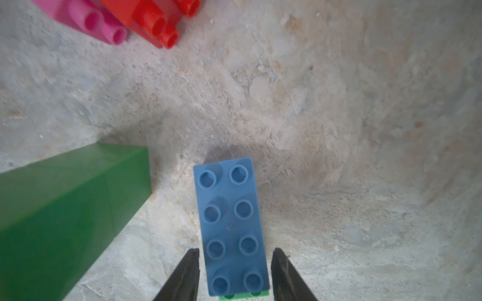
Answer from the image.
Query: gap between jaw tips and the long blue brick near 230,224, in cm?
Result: Around 2.3 cm
